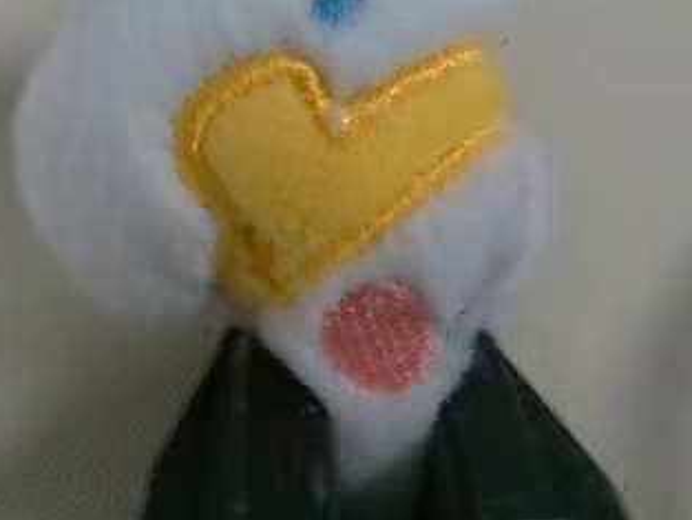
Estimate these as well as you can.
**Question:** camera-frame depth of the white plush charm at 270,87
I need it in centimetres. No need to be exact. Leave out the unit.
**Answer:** 7

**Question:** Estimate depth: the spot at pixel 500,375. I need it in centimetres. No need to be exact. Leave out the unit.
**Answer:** 8

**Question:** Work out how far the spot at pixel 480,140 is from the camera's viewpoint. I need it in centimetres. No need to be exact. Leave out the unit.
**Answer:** 8

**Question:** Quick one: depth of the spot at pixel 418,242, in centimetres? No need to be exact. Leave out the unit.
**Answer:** 7

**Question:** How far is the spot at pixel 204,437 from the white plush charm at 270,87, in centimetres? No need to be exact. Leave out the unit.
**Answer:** 3

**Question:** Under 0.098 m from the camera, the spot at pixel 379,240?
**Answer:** yes

